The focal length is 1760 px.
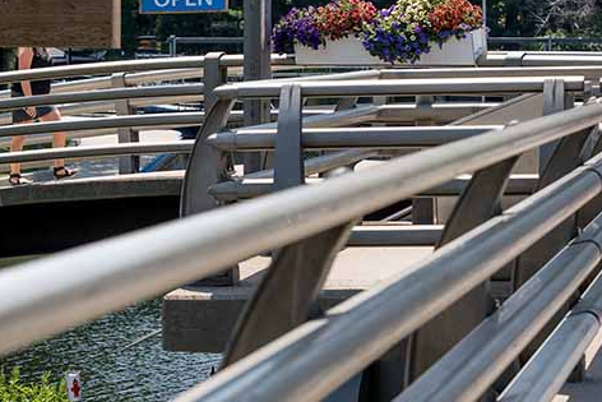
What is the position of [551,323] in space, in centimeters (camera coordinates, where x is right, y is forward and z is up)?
(99, 695, -48)

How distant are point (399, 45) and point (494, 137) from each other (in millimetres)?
12583

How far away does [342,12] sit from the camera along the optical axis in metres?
16.3

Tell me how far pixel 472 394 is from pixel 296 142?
9.20 ft

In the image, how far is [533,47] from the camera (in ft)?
218

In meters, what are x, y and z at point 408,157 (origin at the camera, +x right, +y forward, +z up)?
(0.19, 3.10, 0.08)

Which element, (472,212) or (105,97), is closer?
(472,212)

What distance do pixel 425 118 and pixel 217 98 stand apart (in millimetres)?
3393

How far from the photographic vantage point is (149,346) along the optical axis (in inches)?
1238

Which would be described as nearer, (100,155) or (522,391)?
(522,391)

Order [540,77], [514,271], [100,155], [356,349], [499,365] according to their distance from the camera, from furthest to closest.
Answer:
[100,155], [540,77], [514,271], [499,365], [356,349]

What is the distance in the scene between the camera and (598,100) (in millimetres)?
6231

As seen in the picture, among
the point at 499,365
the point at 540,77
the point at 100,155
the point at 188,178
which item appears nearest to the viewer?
the point at 499,365

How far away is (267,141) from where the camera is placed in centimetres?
661

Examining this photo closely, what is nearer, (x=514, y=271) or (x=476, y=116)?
(x=514, y=271)

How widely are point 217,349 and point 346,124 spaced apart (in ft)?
7.68

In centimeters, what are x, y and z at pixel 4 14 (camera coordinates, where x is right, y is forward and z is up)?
(-216, 1297, 136)

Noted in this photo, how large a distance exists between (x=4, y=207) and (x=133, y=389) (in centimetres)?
1036

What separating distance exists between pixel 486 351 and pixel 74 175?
17112mm

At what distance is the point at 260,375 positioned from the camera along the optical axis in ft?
6.80

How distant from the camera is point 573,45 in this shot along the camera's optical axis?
65366mm

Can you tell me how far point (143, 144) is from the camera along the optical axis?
1527 cm

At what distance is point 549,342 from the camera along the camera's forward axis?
4.98 m
